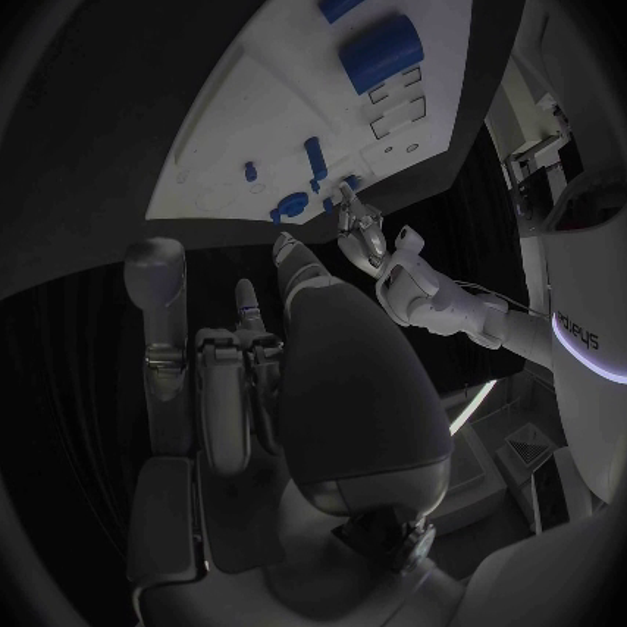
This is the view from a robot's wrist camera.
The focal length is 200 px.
> Next, the distance between the point at (457, 159) and the point at (392, 140). Measure in cm. Answer in JSON.
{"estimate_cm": 27.9}
> Next, the distance between the point at (351, 138) and the point at (162, 157). Measure in cm. Answer in JSON.
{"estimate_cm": 23.0}
> Next, the distance between the point at (298, 162) and the point at (319, 176). Measure in cm. Answer in JSON.
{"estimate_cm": 5.5}
> Is the point at (298, 162) nearer the camera than the point at (457, 159), or is it the reverse? Answer in JSON.
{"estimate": "point at (298, 162)"}
> Pick the farther one: the point at (143, 215) or the point at (162, 157). Answer in JSON.
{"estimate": "point at (143, 215)"}
